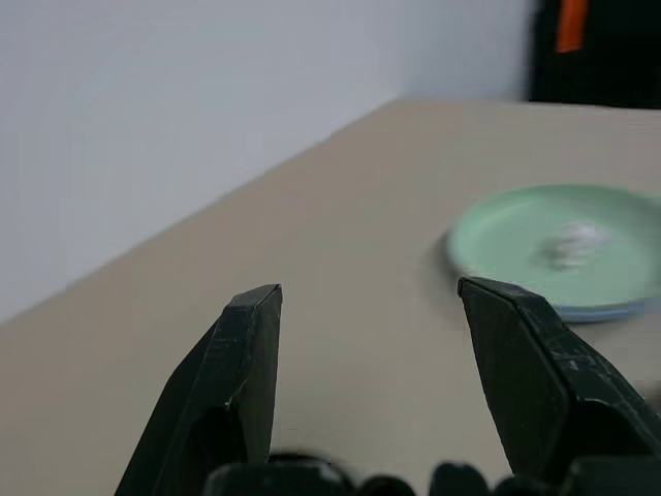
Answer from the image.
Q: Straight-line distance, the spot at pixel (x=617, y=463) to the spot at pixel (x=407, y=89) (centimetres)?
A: 94.9 cm.
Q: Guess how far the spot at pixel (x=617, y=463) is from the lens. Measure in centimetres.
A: 5.3 cm.
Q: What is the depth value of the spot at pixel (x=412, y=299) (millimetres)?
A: 372 mm.
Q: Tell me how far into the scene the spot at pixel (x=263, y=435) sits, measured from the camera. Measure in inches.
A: 2.9 in.
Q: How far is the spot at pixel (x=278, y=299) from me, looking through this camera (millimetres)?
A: 101 mm.
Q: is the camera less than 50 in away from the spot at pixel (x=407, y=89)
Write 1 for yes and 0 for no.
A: 1
